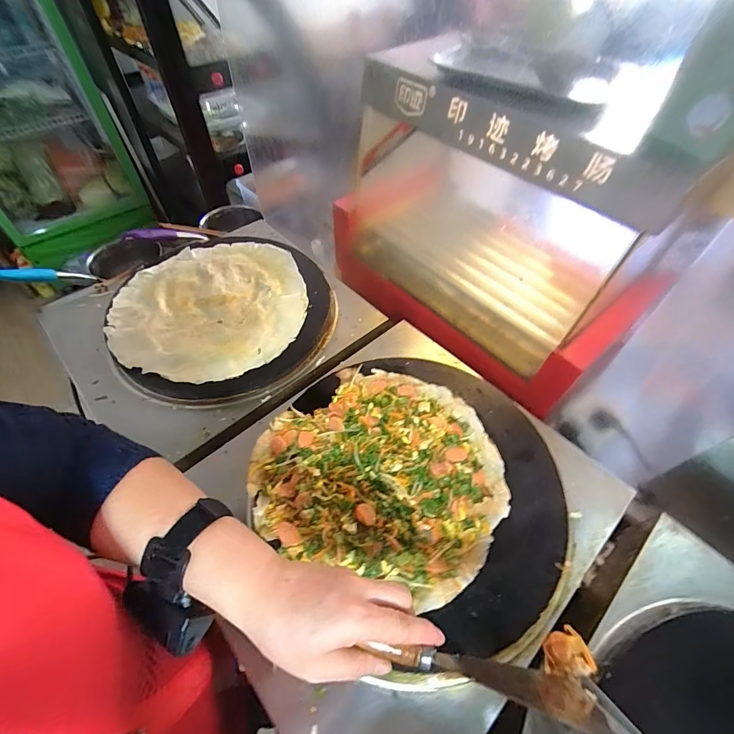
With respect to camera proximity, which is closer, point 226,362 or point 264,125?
point 226,362

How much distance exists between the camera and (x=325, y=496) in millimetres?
462

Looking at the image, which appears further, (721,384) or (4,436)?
(721,384)

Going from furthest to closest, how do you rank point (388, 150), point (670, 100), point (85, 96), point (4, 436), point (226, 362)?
point (85, 96) → point (388, 150) → point (226, 362) → point (670, 100) → point (4, 436)

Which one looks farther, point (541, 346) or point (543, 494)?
point (541, 346)

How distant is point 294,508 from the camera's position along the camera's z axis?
452 millimetres

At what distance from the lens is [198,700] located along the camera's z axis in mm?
340

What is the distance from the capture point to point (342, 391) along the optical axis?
55.8 centimetres

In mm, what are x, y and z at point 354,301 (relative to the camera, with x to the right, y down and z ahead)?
(-25, -132, 748)

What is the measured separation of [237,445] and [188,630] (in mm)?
267

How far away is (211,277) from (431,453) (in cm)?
51.3

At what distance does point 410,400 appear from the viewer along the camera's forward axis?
0.55 metres

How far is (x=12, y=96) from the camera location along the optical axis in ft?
4.16

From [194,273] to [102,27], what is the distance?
1.21m

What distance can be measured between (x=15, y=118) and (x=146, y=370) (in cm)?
141.1

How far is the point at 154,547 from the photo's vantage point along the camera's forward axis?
277 mm

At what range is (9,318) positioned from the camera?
1755mm

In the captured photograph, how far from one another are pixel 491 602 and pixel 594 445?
389 millimetres

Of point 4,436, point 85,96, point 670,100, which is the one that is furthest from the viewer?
point 85,96

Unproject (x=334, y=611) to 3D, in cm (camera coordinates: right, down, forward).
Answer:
(-2.2, 17.0, 25.8)

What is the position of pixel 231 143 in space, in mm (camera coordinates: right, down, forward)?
(-504, -831, 1382)

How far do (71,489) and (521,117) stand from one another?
607 millimetres

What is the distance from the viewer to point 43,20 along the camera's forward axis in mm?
1159
